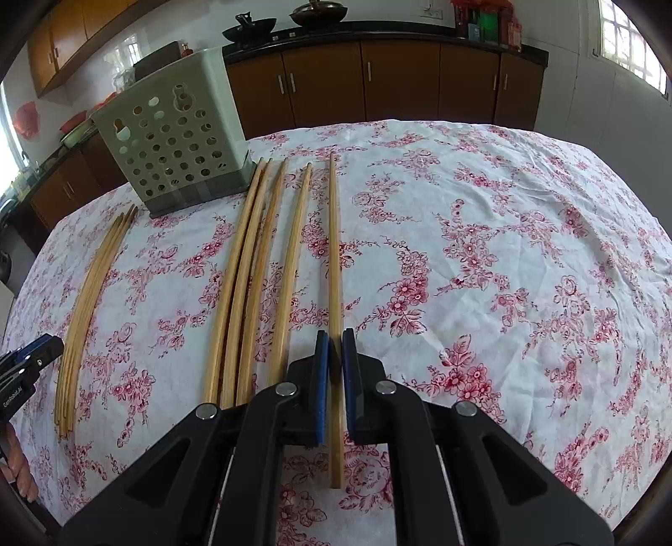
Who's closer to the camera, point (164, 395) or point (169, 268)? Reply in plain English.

point (164, 395)

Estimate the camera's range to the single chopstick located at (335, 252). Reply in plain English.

Looks like 16.5 cm.

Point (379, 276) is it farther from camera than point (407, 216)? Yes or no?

No

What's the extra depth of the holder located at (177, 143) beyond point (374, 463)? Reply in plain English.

8.5 cm farther.

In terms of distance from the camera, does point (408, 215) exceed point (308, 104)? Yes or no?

No

